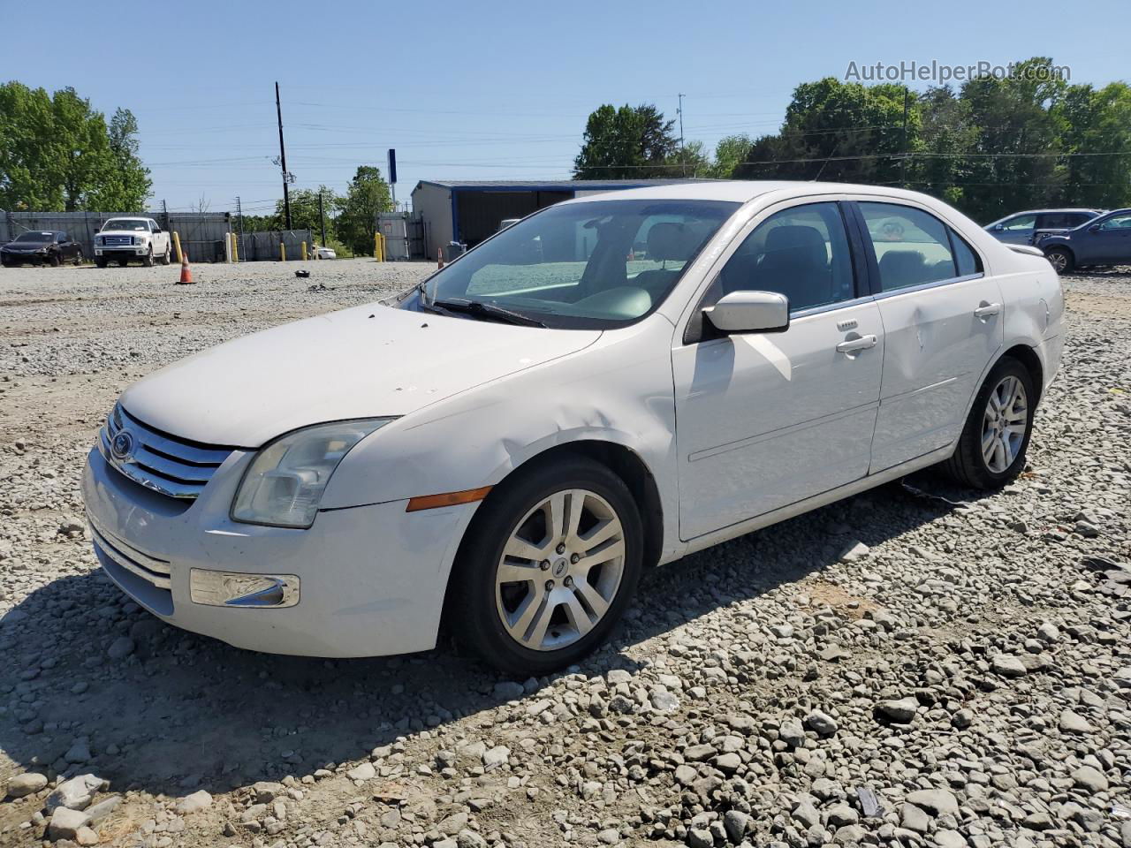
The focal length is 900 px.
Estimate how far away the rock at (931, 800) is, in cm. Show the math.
Edge pixels: (906, 801), (957, 801)
Physical size ≈ 14.2 cm
Size in the image = 957 − 906 = 51 px
Depth = focal length × physical size / size in the image = 900 × 14.2 / 51 = 250.6 cm
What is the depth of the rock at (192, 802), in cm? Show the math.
Edge pixels: (176, 809), (212, 796)
Physical size ≈ 10.7 cm
Size in the image = √((212 − 176)² + (809 − 796)²) = 38 px
Depth = focal length × physical size / size in the image = 900 × 10.7 / 38 = 253.4 cm
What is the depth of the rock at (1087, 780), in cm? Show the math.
Edge pixels: (1071, 772), (1108, 787)
Physical size ≈ 11.4 cm
Size in the image = √((1108 − 1071)² + (787 − 772)²) = 40 px
Depth = focal length × physical size / size in the image = 900 × 11.4 / 40 = 256.5 cm
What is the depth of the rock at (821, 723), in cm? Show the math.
Edge pixels: (806, 716), (836, 732)
Physical size ≈ 10.7 cm
Size in the image = √((836 − 806)² + (732 − 716)²) = 34 px
Depth = focal length × physical size / size in the image = 900 × 10.7 / 34 = 283.2 cm
